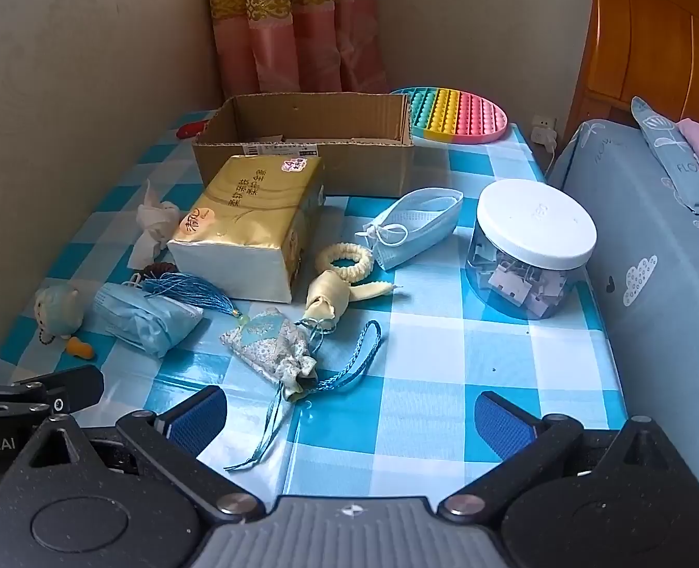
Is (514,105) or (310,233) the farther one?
(514,105)

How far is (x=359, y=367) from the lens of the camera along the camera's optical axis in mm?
254

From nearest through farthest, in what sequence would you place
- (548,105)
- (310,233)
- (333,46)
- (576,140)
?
(310,233), (333,46), (576,140), (548,105)

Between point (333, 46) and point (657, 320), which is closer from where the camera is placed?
point (657, 320)

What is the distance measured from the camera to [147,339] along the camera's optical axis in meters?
0.251

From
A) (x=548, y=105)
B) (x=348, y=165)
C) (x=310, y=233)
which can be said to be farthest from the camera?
(x=548, y=105)

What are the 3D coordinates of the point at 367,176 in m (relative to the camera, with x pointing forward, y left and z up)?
(0.376, -0.017, 0.107)

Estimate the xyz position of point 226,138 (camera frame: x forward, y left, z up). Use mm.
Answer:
(439, 152, 182)

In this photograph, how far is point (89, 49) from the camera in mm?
334

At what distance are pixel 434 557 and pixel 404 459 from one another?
0.609 feet

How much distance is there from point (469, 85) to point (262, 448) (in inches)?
48.94

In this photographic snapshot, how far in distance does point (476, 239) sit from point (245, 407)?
0.691ft

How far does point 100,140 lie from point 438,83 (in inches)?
41.30

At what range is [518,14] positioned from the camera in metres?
0.877

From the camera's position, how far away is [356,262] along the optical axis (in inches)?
13.06

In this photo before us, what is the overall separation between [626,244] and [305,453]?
81.4 centimetres

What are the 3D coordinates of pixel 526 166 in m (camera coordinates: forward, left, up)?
(0.453, -0.231, 0.158)

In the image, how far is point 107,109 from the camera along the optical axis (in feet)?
1.329

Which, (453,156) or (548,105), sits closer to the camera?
(453,156)

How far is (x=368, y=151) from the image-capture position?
352 millimetres

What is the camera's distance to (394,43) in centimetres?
103.5

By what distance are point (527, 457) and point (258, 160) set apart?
13.16 inches

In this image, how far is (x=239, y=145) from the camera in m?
0.354
